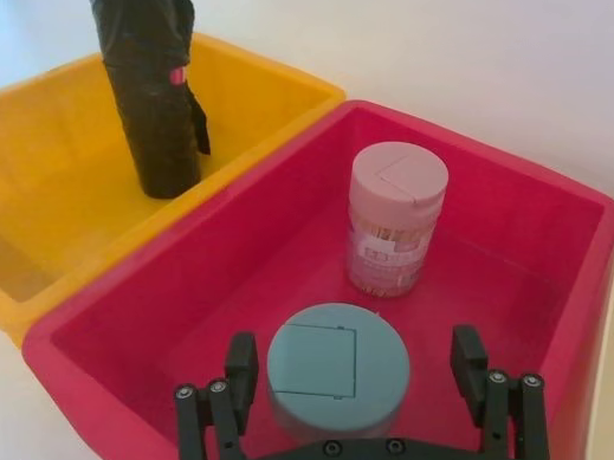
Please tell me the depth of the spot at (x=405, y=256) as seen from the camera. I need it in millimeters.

~248 millimeters

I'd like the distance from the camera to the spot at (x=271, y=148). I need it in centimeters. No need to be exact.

~27 centimeters

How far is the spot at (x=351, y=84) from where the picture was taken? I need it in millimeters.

~424 millimeters

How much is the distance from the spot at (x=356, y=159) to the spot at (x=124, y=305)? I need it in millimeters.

~132 millimeters

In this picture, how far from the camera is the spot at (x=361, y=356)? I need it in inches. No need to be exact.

~6 inches

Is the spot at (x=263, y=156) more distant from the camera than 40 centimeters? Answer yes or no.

No

